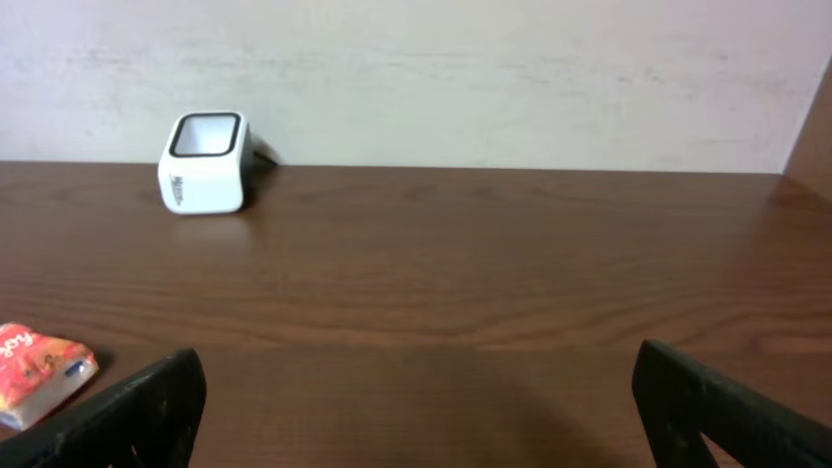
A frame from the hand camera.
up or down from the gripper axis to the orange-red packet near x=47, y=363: down
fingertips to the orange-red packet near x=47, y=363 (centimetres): 28.0
